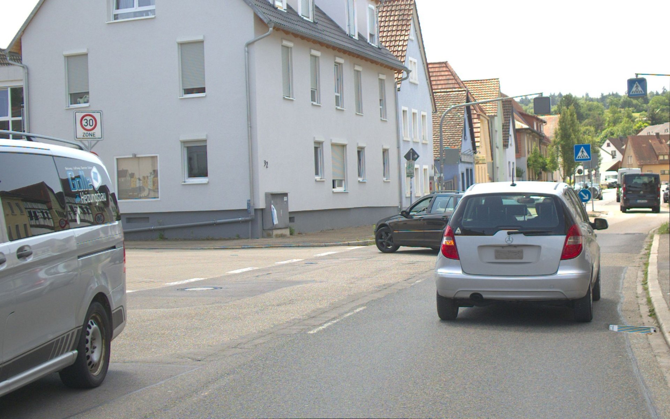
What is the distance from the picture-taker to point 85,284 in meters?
8.69

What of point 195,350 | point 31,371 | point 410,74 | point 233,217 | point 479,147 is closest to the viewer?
point 31,371

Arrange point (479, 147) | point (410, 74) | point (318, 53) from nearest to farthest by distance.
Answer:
point (318, 53) < point (410, 74) < point (479, 147)

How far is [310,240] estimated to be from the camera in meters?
35.0

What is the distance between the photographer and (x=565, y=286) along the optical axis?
505 inches

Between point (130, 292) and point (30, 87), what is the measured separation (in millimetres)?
39766

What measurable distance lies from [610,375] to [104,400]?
4.16 metres

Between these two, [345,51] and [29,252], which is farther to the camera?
[345,51]

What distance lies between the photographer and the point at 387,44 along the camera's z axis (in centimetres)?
4930

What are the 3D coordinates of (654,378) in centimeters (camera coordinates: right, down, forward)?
(263, 140, 974)

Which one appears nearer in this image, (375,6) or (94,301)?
(94,301)

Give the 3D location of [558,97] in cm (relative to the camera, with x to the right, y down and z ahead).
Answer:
(1105, -526, 5867)

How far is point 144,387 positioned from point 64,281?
1454 millimetres

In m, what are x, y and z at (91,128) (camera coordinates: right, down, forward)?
(-7.35, -2.32, 36.51)

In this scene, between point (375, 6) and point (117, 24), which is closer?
point (117, 24)

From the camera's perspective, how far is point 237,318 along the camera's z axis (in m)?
14.2

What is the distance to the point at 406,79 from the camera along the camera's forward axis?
50.9 meters

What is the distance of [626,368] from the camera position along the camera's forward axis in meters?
10.2

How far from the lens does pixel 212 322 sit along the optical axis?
13722 mm

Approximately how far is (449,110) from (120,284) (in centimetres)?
5876

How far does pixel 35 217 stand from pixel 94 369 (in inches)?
73.9

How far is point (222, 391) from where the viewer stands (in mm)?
9077

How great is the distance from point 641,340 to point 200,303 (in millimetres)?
6366
